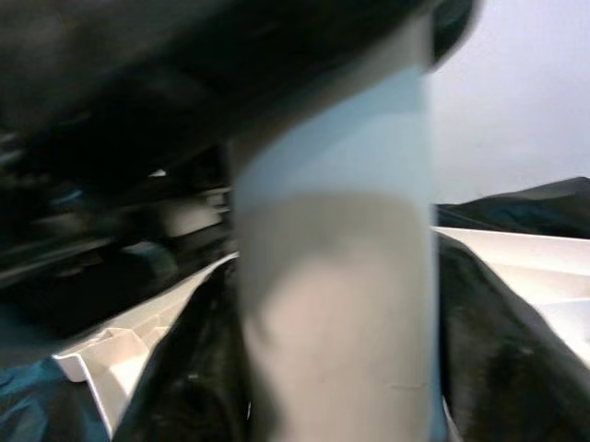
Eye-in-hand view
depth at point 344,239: 61 mm
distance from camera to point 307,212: 61 mm
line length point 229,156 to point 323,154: 17 mm
